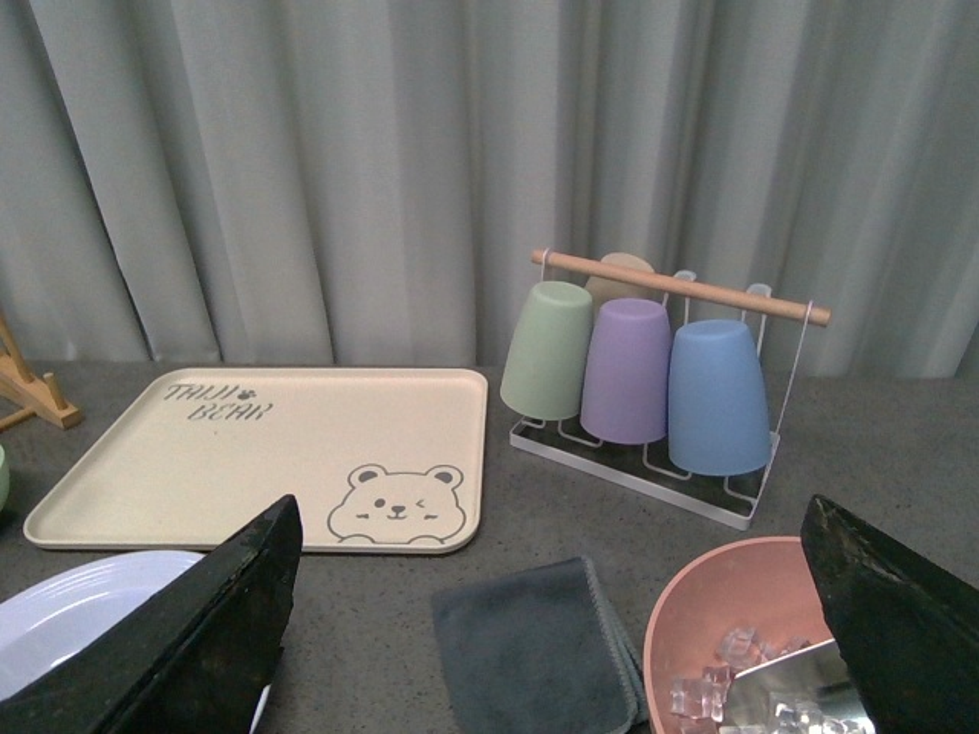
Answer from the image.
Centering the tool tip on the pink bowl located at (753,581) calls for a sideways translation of 14.7 centimeters right.
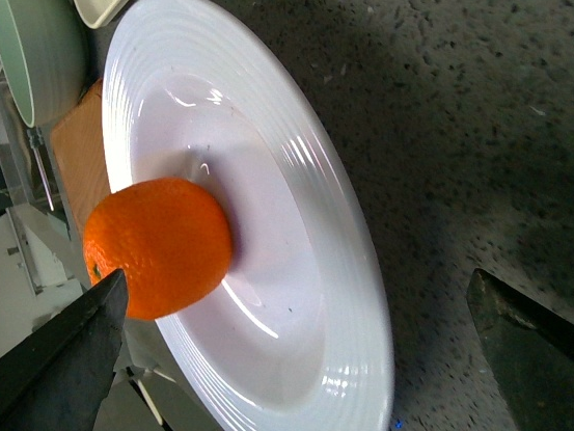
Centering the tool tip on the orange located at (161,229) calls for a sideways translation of 5.1 centimeters left.
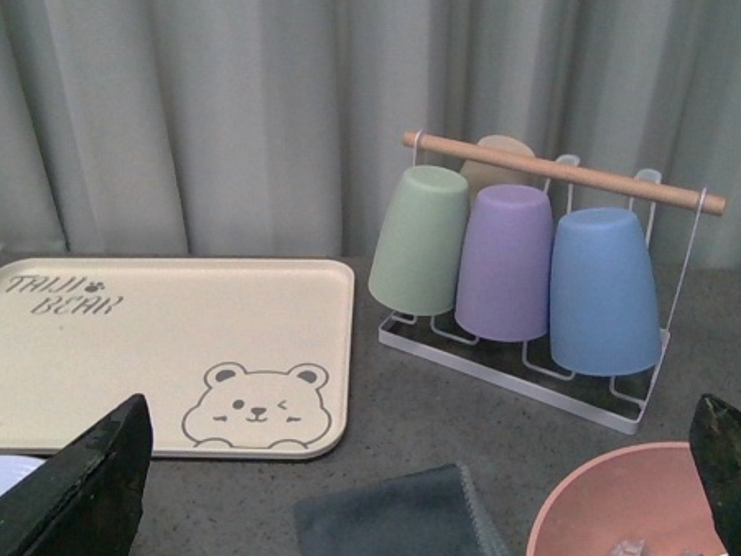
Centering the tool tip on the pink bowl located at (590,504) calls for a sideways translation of 11.7 centimeters right.
